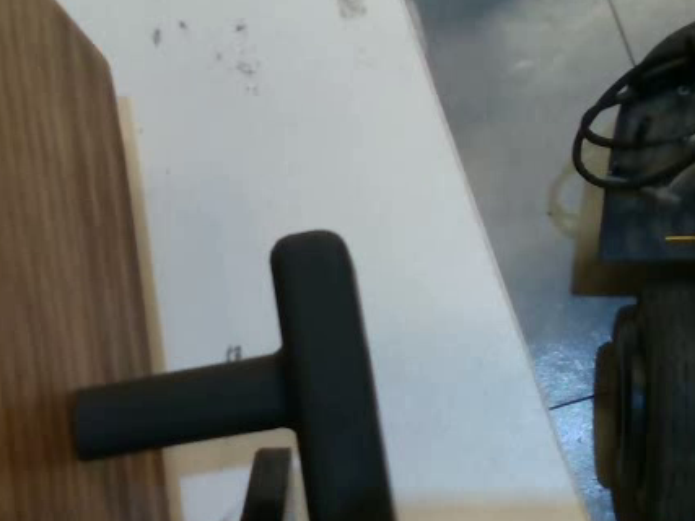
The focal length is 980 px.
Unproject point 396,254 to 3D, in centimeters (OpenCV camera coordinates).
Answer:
(1.2, -0.1, 24.3)

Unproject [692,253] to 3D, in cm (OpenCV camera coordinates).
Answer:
(22.2, -0.4, 64.4)

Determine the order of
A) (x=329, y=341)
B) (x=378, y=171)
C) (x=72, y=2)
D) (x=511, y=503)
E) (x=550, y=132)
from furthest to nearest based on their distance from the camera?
(x=550, y=132)
(x=72, y=2)
(x=378, y=171)
(x=511, y=503)
(x=329, y=341)

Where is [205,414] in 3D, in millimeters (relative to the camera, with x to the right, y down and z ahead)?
(-26, 29, 181)

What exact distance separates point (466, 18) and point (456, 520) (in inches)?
26.49

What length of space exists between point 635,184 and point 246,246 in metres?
0.455

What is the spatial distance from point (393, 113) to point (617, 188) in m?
0.437

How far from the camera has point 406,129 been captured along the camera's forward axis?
249 millimetres

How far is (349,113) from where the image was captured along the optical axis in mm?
252

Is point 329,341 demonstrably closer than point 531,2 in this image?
Yes

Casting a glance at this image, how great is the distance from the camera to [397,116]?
250 millimetres

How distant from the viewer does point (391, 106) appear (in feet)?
0.823

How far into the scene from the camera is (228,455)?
0.786 feet

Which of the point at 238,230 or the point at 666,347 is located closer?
the point at 238,230

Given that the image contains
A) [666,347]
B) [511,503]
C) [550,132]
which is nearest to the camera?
[511,503]

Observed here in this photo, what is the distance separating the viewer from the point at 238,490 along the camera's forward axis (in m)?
0.237

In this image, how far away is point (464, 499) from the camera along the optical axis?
229mm

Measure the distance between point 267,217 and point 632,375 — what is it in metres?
0.454

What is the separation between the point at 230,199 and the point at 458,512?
0.316 feet

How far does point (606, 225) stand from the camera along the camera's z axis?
2.154 feet

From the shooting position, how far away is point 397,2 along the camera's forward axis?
0.256 m

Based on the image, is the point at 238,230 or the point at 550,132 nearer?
the point at 238,230
